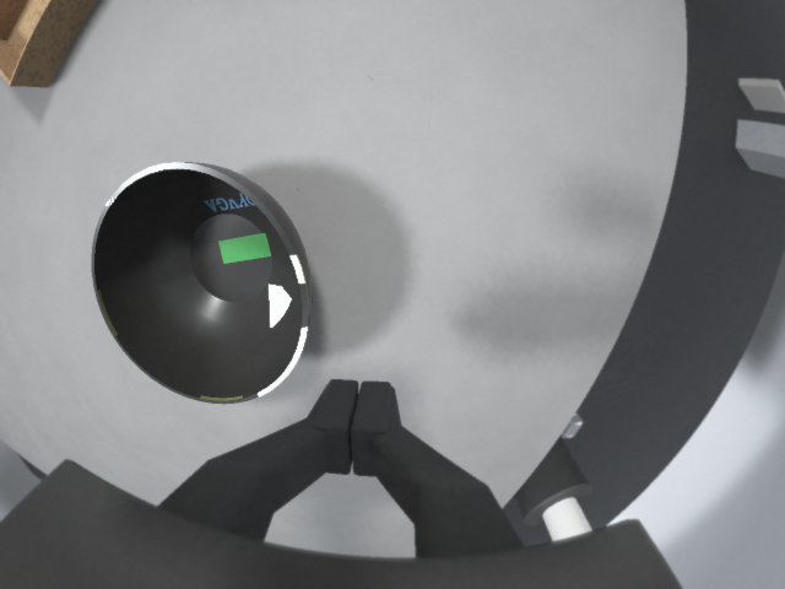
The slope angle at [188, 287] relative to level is 40 degrees.
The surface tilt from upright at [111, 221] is 3 degrees.
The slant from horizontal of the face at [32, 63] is 90 degrees.
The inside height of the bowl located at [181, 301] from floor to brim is 5 cm.
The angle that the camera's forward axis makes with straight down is 24 degrees.
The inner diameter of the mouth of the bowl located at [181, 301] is 10 cm.
